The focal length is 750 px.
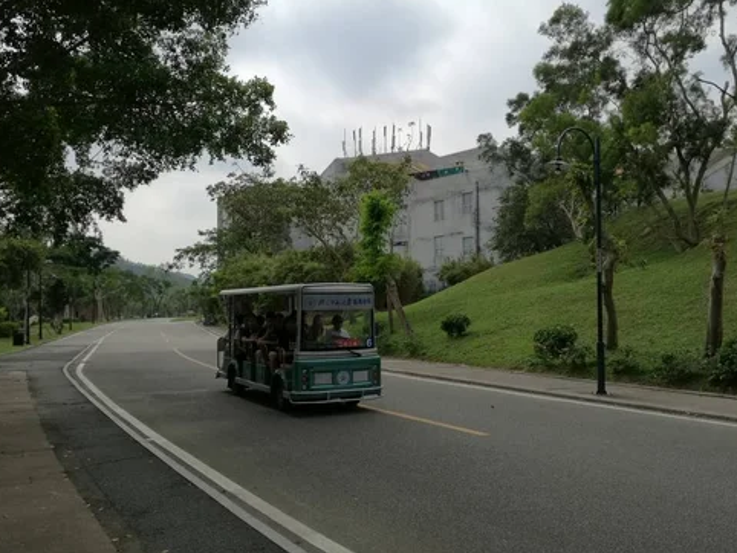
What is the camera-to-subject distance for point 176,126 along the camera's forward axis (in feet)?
47.3

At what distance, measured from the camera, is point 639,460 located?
29.7 feet

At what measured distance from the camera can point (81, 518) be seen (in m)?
7.01

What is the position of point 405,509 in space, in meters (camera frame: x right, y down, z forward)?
(0.36, 2.22, 7.08)

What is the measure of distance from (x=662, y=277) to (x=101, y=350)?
27.7 m

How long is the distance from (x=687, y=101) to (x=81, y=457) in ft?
93.0

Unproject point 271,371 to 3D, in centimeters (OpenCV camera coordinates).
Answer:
(-188, 186, 1454)

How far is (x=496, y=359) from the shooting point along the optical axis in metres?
23.6

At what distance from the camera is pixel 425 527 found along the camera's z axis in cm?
645

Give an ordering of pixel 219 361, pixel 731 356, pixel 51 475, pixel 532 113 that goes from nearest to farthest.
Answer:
1. pixel 51 475
2. pixel 731 356
3. pixel 219 361
4. pixel 532 113

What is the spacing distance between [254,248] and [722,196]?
30827 millimetres

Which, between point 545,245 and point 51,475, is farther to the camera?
point 545,245

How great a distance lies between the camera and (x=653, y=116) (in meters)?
29.4

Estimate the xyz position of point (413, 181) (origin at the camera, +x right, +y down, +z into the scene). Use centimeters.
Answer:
(409, -861, 6793)

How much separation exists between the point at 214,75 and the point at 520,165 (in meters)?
34.7

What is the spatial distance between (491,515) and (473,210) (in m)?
57.6

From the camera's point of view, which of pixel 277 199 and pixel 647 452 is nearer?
pixel 647 452

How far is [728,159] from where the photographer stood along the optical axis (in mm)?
53652

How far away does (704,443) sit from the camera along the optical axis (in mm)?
10178

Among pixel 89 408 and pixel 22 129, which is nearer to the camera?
pixel 22 129

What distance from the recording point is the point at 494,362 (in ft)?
76.7

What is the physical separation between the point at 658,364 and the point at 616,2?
58.5 feet

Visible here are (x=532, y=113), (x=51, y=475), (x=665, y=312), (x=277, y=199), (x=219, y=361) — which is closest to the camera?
(x=51, y=475)
